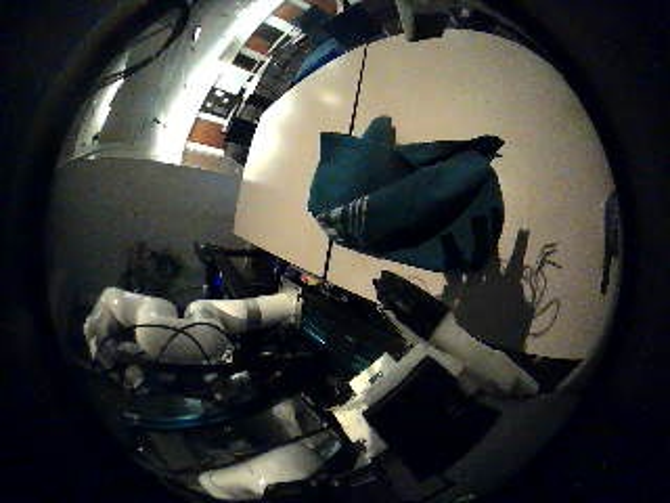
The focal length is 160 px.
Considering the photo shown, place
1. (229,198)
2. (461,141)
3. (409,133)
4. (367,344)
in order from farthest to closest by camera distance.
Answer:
(229,198) > (367,344) > (409,133) > (461,141)

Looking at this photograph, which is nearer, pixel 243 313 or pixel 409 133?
pixel 409 133

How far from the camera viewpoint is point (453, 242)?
178 mm

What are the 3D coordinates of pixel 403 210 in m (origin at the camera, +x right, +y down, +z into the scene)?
(0.073, -0.039, 0.158)

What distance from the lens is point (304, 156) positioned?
0.428 metres

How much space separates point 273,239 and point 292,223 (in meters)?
0.119

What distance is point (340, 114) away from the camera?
0.346 metres

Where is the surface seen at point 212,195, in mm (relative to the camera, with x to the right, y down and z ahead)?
(-1430, -604, 1529)

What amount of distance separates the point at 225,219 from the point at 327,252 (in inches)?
78.86

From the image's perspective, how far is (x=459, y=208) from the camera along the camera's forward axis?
156 mm

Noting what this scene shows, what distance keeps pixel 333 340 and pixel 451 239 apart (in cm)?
36.6

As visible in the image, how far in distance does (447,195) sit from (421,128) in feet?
0.600

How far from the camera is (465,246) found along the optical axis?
166 mm

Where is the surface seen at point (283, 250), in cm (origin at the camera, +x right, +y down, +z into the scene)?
(-15.2, 1.0, 46.7)

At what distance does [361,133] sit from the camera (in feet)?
1.011

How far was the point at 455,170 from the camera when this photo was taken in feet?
0.450

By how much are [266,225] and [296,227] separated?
193 millimetres

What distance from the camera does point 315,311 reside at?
1.433 feet

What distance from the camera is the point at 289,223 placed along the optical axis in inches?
17.79

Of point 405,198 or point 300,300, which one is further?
point 300,300

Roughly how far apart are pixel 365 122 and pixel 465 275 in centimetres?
36.7

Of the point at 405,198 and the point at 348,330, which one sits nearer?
the point at 405,198

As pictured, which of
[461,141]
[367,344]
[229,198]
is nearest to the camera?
[461,141]
